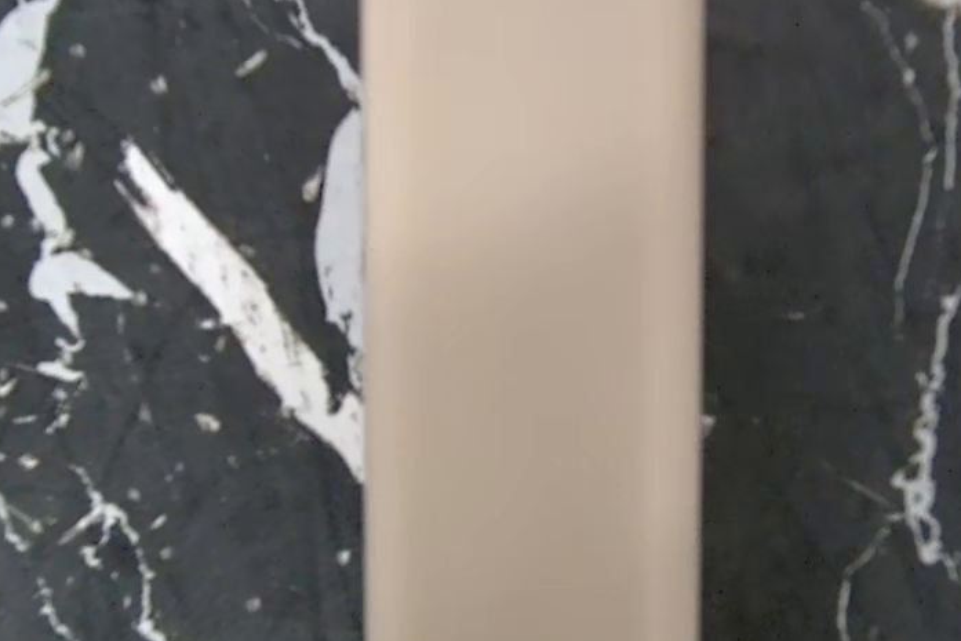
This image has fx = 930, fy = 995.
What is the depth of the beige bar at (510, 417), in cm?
7.0
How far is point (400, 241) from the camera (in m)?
0.07
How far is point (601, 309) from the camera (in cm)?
6.8
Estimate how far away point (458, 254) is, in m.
0.07
